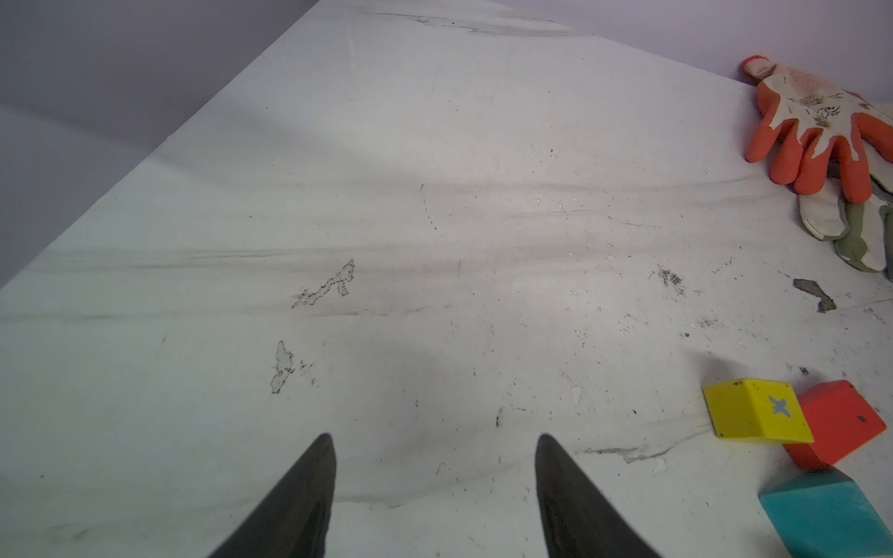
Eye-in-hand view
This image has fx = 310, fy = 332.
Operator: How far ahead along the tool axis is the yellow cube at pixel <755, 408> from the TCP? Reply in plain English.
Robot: The axial distance from the jaws to the yellow cube at pixel <755, 408> is 0.059m.
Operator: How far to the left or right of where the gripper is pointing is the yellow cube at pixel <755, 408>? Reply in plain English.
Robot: Seen from the wrist camera, the yellow cube at pixel <755, 408> is offset from the fingertips by 0.175m to the right.
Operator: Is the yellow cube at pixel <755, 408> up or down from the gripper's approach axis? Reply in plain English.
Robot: To aim directly at the yellow cube at pixel <755, 408>, the end effector must shift, in its own frame, down.
